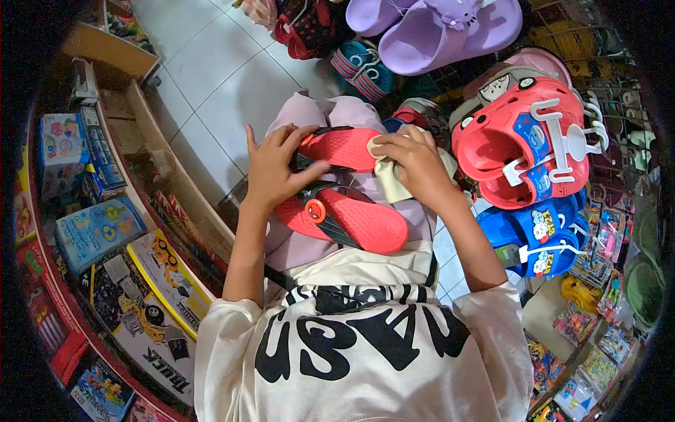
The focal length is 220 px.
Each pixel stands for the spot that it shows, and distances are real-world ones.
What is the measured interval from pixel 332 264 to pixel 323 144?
0.643ft

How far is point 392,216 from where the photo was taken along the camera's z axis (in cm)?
32.2

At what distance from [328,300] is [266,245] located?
15.9 centimetres

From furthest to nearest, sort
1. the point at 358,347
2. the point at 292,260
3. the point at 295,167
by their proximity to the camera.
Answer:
the point at 292,260 > the point at 295,167 > the point at 358,347

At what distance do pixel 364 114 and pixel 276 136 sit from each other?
0.165 meters

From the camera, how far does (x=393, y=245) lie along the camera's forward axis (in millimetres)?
311

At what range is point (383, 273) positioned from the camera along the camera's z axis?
0.331 metres

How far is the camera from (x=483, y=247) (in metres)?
0.273

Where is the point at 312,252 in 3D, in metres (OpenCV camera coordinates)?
(-0.051, 0.057, 0.352)

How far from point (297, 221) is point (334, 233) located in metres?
0.066

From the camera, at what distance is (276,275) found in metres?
0.364

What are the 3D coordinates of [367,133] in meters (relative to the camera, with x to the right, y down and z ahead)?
(0.039, -0.138, 0.332)

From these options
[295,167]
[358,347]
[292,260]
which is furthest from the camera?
[292,260]

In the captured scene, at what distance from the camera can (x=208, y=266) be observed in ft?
1.759

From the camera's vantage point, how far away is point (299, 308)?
10.22 inches

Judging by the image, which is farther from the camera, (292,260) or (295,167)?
(292,260)

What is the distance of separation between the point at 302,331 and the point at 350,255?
0.172 metres

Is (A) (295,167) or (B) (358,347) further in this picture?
(A) (295,167)

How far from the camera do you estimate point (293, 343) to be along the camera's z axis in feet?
0.630

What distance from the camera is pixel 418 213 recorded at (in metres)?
0.373

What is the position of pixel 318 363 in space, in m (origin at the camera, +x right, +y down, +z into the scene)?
(-0.024, 0.137, 0.169)

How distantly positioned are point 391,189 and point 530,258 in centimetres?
28.6
